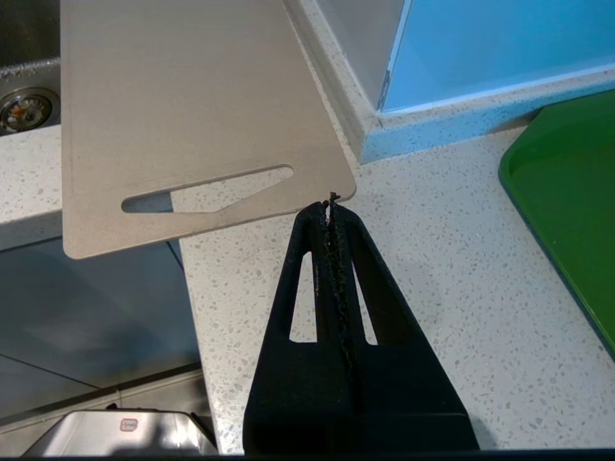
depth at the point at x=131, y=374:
1045 mm
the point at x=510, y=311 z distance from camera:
339 mm
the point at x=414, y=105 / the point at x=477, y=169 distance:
91 mm
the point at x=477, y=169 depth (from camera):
401 mm
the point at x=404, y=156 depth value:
405 mm
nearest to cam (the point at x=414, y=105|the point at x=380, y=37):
the point at x=380, y=37
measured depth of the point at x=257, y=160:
397 mm
